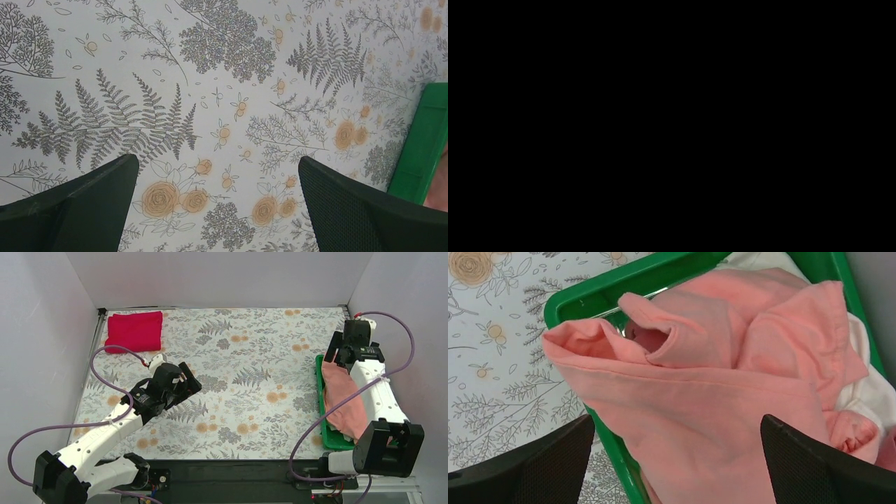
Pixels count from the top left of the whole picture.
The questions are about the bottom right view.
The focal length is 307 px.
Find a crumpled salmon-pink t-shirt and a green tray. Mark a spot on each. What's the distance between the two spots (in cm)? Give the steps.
Crumpled salmon-pink t-shirt: at (725, 402), depth: about 17.3 cm
Green tray: at (687, 259), depth: about 25.2 cm
Difference in the image plane: about 11.4 cm
Depth difference = 25.2 - 17.3 = 7.9 cm
Distance = sqrt(difference in the image plane^2 + depth difference^2) = sqrt(11.4^2 + 7.9^2) = 13.9 cm
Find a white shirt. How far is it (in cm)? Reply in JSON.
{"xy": [865, 386], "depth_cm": 25.3}
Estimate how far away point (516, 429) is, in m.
0.300
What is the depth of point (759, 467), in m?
0.195
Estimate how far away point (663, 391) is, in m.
0.165
